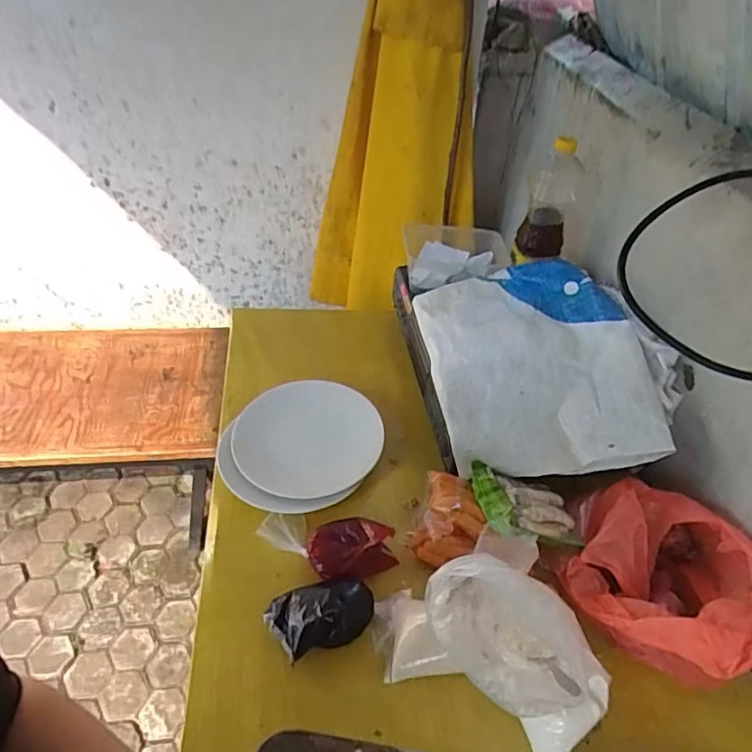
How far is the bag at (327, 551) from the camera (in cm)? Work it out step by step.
Opposite edges: (256, 531), (392, 537)
Real span ≈ 15.7 cm
Span in the image = √((392 − 256)² + (537 − 531)²) = 136 px
Focal length ≈ 560 px
Distance from the camera = focal length × real span ÷ span in the image = 560 × 15.7 ÷ 136 = 64.6 cm
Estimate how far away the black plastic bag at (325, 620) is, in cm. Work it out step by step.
Opposite edges: (268, 630), (373, 597)
Real span ≈ 11.6 cm
Span in the image = √((373 − 268)² + (630 − 597)²) = 110 px
Distance from the camera = focal length × real span ÷ span in the image = 560 × 11.6 ÷ 110 = 59.1 cm
